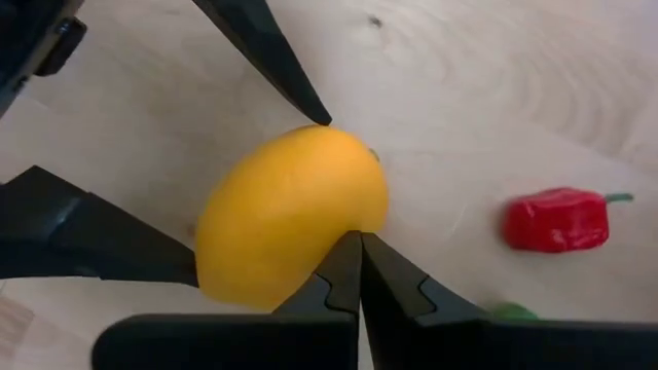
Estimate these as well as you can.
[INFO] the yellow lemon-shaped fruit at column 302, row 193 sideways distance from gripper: Left by 2.0 centimeters
